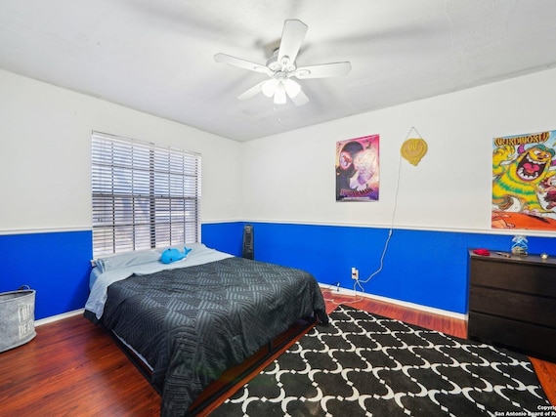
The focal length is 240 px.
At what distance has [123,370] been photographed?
1.77m

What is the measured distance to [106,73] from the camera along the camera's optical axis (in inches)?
86.8

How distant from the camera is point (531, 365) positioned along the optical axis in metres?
1.98

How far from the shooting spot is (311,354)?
6.74 ft

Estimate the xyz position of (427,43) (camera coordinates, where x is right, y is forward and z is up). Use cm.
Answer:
(118, 194, 131)

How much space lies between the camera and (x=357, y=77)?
242cm

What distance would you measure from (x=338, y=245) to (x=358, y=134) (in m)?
1.63

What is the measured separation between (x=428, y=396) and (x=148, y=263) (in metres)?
3.03

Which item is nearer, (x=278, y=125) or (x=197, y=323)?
(x=197, y=323)

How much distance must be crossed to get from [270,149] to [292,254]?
1925mm

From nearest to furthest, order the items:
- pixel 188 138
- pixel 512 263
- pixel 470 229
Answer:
1. pixel 512 263
2. pixel 470 229
3. pixel 188 138

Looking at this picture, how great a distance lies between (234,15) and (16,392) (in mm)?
2954

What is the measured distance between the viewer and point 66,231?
98.7 inches

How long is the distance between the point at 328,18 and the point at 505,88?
2.16m

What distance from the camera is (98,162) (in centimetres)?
277

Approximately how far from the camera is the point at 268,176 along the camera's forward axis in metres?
4.36

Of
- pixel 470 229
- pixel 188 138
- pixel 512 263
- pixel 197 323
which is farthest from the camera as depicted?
pixel 188 138

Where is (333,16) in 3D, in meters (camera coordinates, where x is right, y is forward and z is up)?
(0.37, 1.61, 1.30)

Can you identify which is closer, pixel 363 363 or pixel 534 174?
pixel 363 363

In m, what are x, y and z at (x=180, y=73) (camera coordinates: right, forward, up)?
(-0.96, 2.24, 1.31)

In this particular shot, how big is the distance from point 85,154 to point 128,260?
4.40ft

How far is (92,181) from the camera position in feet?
8.91

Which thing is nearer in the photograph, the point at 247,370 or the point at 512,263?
the point at 247,370
